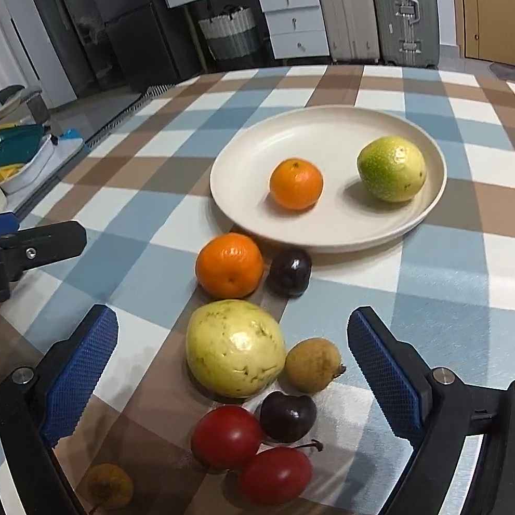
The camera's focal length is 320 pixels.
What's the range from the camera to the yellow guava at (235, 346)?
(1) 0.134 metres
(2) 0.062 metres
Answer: (1) 0.134 metres
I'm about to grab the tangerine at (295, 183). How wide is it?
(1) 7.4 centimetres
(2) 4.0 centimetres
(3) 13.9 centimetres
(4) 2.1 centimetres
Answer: (2) 4.0 centimetres
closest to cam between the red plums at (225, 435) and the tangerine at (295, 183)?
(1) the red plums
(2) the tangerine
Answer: (1) the red plums
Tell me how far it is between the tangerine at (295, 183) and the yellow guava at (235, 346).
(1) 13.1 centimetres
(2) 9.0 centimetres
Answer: (1) 13.1 centimetres
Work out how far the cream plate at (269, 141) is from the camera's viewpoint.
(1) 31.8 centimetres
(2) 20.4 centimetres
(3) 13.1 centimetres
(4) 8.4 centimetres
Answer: (1) 31.8 centimetres
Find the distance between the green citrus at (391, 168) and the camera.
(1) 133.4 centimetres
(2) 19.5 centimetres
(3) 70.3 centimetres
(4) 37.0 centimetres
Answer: (2) 19.5 centimetres
